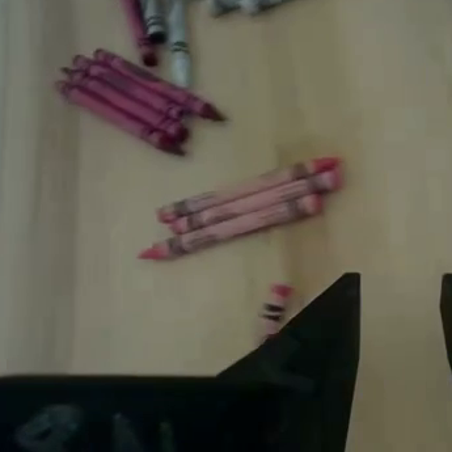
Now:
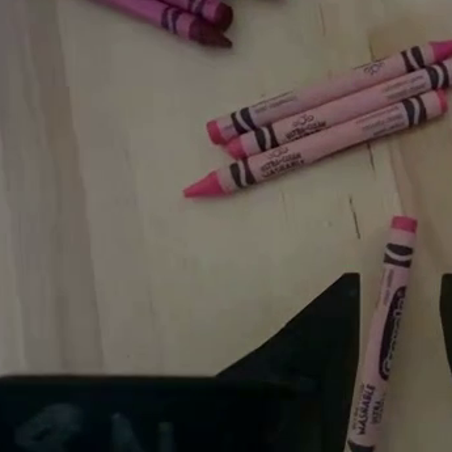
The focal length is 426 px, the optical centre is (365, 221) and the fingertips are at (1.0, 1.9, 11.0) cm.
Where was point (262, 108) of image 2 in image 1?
[196, 200]
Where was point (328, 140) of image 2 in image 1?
[236, 225]
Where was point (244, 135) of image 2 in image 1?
[181, 218]
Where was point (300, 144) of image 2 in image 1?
[218, 227]
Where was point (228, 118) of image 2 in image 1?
[172, 206]
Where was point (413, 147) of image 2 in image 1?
[296, 234]
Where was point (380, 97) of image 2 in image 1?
[274, 197]
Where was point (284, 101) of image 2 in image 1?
[210, 196]
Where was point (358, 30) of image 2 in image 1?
[272, 146]
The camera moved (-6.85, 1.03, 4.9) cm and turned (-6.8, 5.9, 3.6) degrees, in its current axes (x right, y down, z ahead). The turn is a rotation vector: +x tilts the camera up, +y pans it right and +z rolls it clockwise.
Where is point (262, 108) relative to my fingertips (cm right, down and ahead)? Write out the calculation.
In image 1: (196, 200)
Lens distortion: small
Without the rotation = (196, 200) rotated by (6.8, -5.9, -3.6) degrees = (138, 159)
Shift in x = 138 - 262 = -124 px
Pixels from centre = 138 - 365 = -227 px
Depth = (focal length * move right - pixels from centre * move ahead) / shift = (426 * (-6.85) - (-227) * 4.9) / (-124) = (-2918.1 - (-1112.3)) / (-124) = -1805.8 / (-124) = 14.6 cm
Right of the camera = (x - centre x) * depth / focal length = (262 - 365) * 14.6 / 426 = -3.5 cm
Down from the camera = (y - centre y) * depth / focal length = (108 - 221) * 14.6 / 426 = -3.9 cm
From the fingertips = (right, down, depth) - fingertips = (-3.5, -3.9, 14.6) - (1.0, 1.9, 11.0) = (-4.5, -5.8, 3.6) cm
Between the fingers? no
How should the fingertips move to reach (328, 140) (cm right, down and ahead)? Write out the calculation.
In image 1: (236, 225)
Lens distortion: small
Without the rotation = (236, 225) rotated by (6.8, -5.9, -3.6) degrees = (185, 183)
Shift in x = 185 - 328 = -143 px
Pixels from centre = 185 - 365 = -180 px
Depth = (focal length * move right - pixels from centre * move ahead) / shift = (426 * (-6.85) - (-180) * 4.9) / (-143) = (-2918.1 - (-882)) / (-143) = -2036.1 / (-143) = 14.2 cm
Right of the camera = (x - centre x) * depth / focal length = (328 - 365) * 14.2 / 426 = -1.2 cm
Down from the camera = (y - centre y) * depth / focal length = (140 - 221) * 14.2 / 426 = -2.7 cm
From the fingertips = (right, down, depth) - fingertips = (-1.2, -2.7, 14.2) - (1.0, 1.9, 11.0) = (-2.2, -4.6, 3.2) cm
Between the fingers? no
